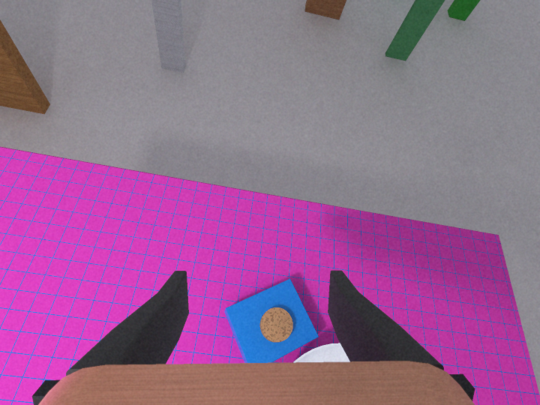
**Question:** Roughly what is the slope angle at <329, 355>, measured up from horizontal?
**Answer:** 51 degrees

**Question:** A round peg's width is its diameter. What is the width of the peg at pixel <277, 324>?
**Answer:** 32 mm

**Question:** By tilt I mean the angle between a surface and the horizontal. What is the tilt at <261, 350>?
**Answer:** 0 degrees

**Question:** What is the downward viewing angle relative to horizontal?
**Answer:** 61 degrees

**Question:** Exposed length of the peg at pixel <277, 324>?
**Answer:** 7 mm

